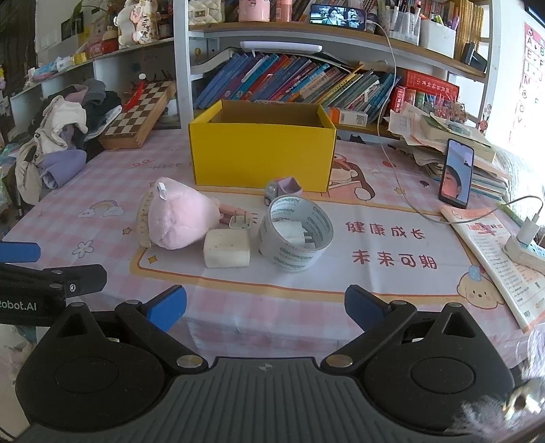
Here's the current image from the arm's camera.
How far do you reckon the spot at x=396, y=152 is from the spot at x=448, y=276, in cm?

46.4 centimeters

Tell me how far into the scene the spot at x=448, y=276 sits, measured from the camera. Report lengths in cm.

28.3 centimeters

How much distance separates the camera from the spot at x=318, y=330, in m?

0.235 meters

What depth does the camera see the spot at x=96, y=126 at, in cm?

58.7 centimeters

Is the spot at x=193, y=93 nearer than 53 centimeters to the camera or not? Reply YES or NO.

NO

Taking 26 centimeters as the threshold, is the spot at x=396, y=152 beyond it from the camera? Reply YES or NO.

YES

